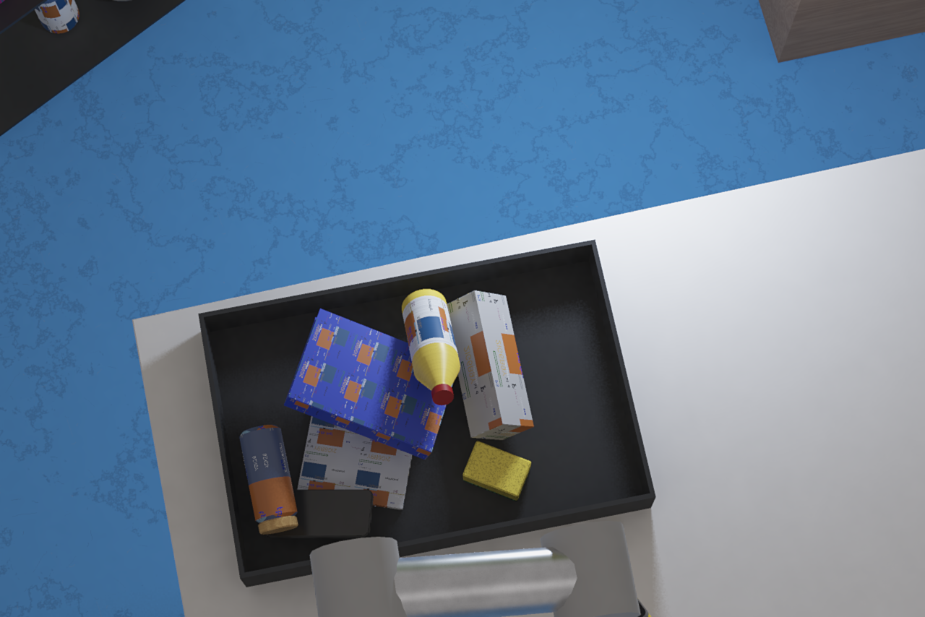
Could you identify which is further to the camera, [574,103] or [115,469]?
[574,103]

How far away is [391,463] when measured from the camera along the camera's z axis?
2626 millimetres

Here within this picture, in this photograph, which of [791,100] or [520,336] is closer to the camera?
[520,336]

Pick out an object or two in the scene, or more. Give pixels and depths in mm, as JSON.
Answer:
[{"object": "book", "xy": [364, 386], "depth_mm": 2566}, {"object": "box", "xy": [489, 366], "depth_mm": 2585}]

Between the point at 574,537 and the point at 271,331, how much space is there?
84.4cm

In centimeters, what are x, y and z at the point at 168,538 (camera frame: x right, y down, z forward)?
(-54.1, 42.4, 329.2)

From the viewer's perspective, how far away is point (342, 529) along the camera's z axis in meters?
2.563

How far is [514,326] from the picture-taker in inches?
106.37

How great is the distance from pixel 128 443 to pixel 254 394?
2.490ft

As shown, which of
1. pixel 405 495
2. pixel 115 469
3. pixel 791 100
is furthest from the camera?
pixel 791 100

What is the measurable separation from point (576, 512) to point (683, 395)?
267 millimetres

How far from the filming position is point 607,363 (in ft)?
8.800

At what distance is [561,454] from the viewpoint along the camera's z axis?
263.9 cm

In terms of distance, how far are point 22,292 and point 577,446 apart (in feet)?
4.329

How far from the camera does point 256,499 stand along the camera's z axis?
8.321 ft

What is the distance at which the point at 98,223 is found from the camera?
11.447 ft

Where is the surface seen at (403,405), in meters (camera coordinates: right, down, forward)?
(-0.085, 0.140, 2.571)

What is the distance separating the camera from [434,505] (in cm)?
261.6
